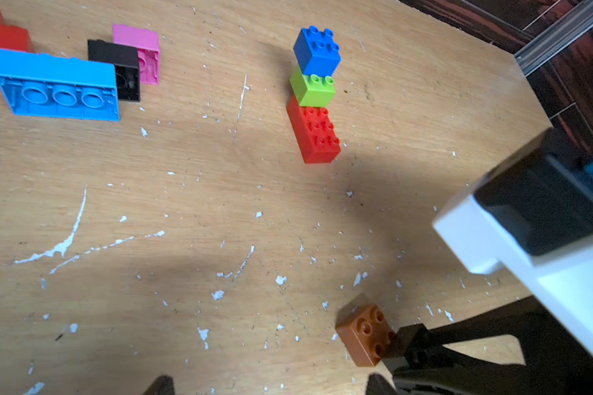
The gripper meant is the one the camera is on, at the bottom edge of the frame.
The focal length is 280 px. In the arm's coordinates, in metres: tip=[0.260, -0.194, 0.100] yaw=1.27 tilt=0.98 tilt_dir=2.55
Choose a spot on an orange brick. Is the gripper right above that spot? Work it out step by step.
Orange brick: at (365, 333)
Spot straight below the gripper: (203, 381)
Error right in the picture ≈ 0.111 m
Error up in the picture ≈ 0.029 m
Picture right, in the arm's axes = (cos(yaw), sin(yaw)) = (cos(1.27), sin(1.27)) = (0.296, 0.955)
Picture up, in the arm's axes = (-sin(yaw), cos(yaw)) = (-0.955, 0.296)
Move = error right × picture right + error up × picture up = 0.111 × (0.296, 0.955) + 0.029 × (-0.955, 0.296) = (0.005, 0.115) m
New position = tip + move = (0.260, -0.194) + (0.005, 0.115) = (0.265, -0.079) m
Distance to move = √(0.005² + 0.115²) = 0.115 m
Lined up (within 0.02 m)? 0.115 ≥ 0.02, so no
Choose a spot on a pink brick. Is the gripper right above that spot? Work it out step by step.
Pink brick: at (132, 37)
Spot straight below the gripper: (203, 381)
Error right in the picture ≈ -0.080 m
Error up in the picture ≈ 0.214 m
Picture right, in the arm's axes = (cos(yaw), sin(yaw)) = (cos(1.27), sin(1.27)) = (0.296, 0.955)
Picture up, in the arm's axes = (-sin(yaw), cos(yaw)) = (-0.955, 0.296)
Move = error right × picture right + error up × picture up = -0.080 × (0.296, 0.955) + 0.214 × (-0.955, 0.296) = (-0.228, -0.013) m
New position = tip + move = (0.260, -0.194) + (-0.228, -0.013) = (0.032, -0.207) m
Distance to move = √((-0.228)² + (-0.013)²) = 0.228 m
Lined up (within 0.02 m)? 0.228 ≥ 0.02, so no
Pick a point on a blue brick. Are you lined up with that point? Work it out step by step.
Blue brick: at (48, 85)
Spot straight below the gripper: (203, 381)
Error right in the picture ≈ -0.122 m
Error up in the picture ≈ 0.162 m
Picture right, in the arm's axes = (cos(yaw), sin(yaw)) = (cos(1.27), sin(1.27)) = (0.296, 0.955)
Picture up, in the arm's axes = (-sin(yaw), cos(yaw)) = (-0.955, 0.296)
Move = error right × picture right + error up × picture up = -0.122 × (0.296, 0.955) + 0.162 × (-0.955, 0.296) = (-0.191, -0.069) m
New position = tip + move = (0.260, -0.194) + (-0.191, -0.069) = (0.069, -0.263) m
Distance to move = √((-0.191)² + (-0.069)²) = 0.203 m
Lined up (within 0.02 m)? 0.203 ≥ 0.02, so no
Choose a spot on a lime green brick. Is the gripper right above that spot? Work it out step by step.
Lime green brick: at (314, 91)
Spot straight below the gripper: (203, 381)
Error right in the picture ≈ 0.071 m
Error up in the picture ≈ 0.220 m
Picture right, in the arm's axes = (cos(yaw), sin(yaw)) = (cos(1.27), sin(1.27)) = (0.296, 0.955)
Picture up, in the arm's axes = (-sin(yaw), cos(yaw)) = (-0.955, 0.296)
Move = error right × picture right + error up × picture up = 0.071 × (0.296, 0.955) + 0.220 × (-0.955, 0.296) = (-0.189, 0.133) m
New position = tip + move = (0.260, -0.194) + (-0.189, 0.133) = (0.071, -0.061) m
Distance to move = √((-0.189)² + 0.133²) = 0.231 m
Lined up (within 0.02 m)? 0.231 ≥ 0.02, so no
